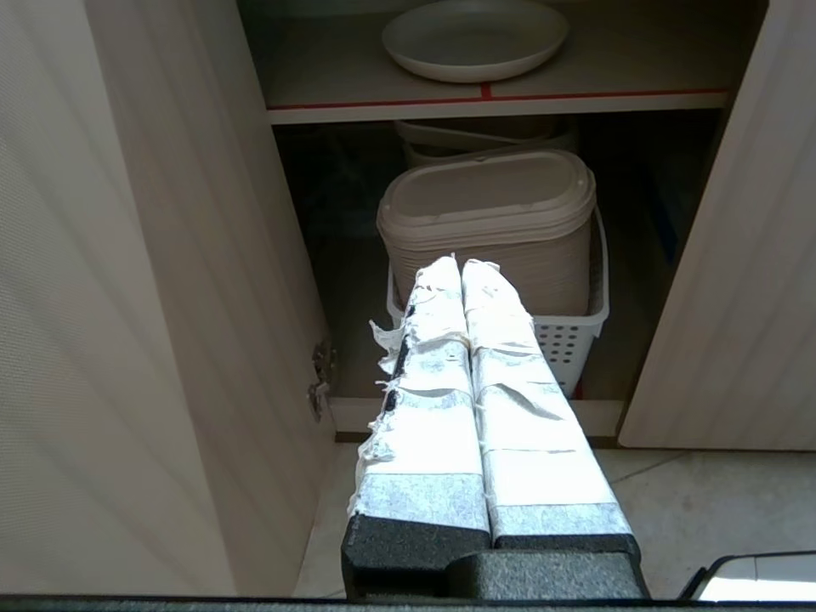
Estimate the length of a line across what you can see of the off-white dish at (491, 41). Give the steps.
Physical size ≈ 18.8 cm
Endpoints: (382, 41), (563, 41)
Size in the image = 563 - 382 = 181 px
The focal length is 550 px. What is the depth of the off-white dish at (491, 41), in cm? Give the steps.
Depth = focal length × physical size / size in the image = 550 × 18.8 / 181 = 57.1 cm
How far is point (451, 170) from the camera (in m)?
0.635
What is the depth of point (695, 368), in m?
0.612
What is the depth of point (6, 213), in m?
0.258
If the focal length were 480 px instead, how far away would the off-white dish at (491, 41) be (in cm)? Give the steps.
Depth = focal length × physical size / size in the image = 480 × 18.8 / 181 = 49.9 cm
